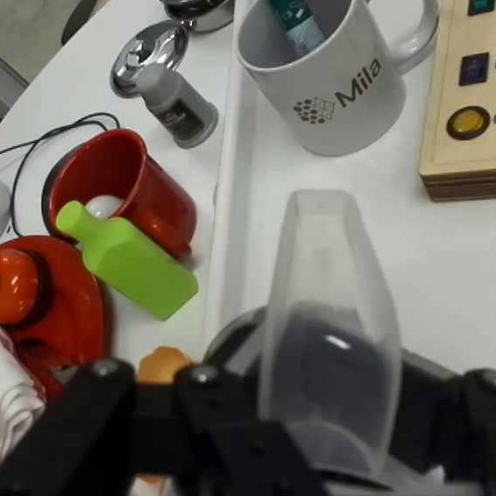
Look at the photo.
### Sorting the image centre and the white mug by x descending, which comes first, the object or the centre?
the object

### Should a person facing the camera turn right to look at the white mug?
no

